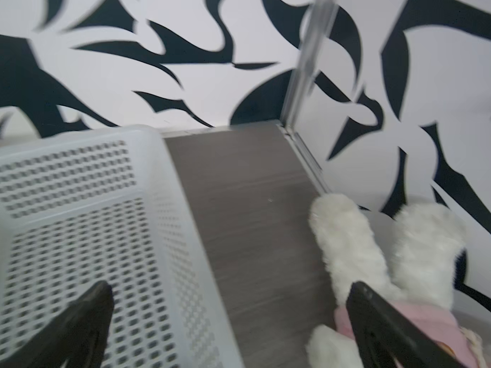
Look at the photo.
| the white perforated basket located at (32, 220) lateral offset from the gripper axis (millimetres; count right as positive) | -292 |
| axial distance tip to the plush toy located at (431, 230) (millimetres) | 159 |
| the white perforated basket distance along gripper axis (millimetres) | 200 |
